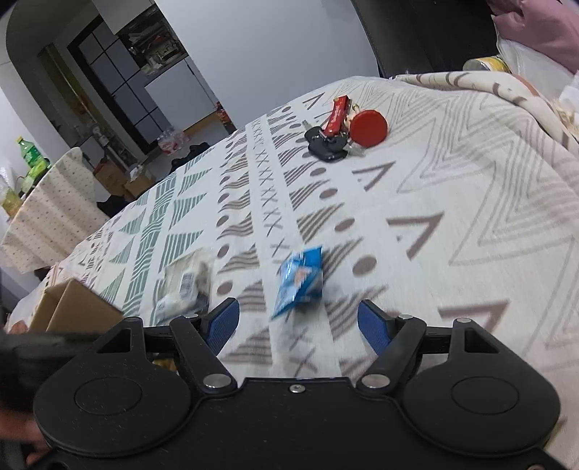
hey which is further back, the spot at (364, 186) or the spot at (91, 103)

spot at (91, 103)

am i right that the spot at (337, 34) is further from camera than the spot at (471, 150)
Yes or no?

Yes

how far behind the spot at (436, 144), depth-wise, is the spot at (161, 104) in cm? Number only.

198.0

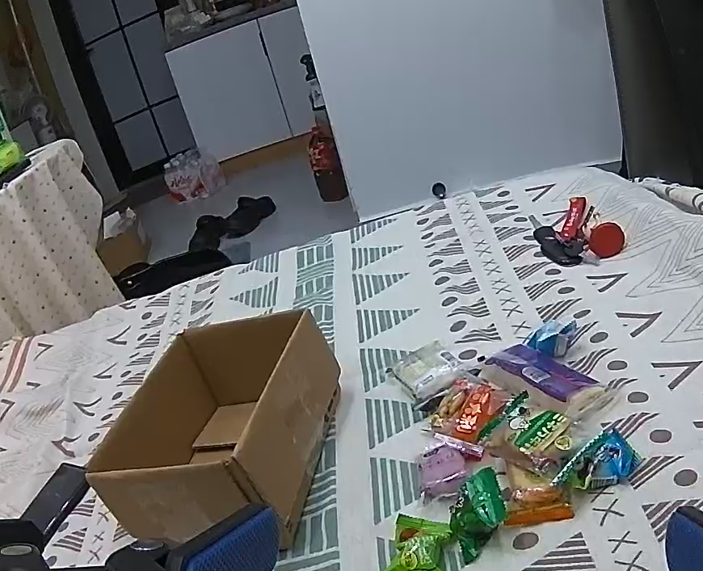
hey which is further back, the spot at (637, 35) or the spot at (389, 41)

spot at (389, 41)

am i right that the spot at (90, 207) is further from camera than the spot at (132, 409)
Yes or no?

Yes

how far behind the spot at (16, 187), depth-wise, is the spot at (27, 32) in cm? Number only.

195.9

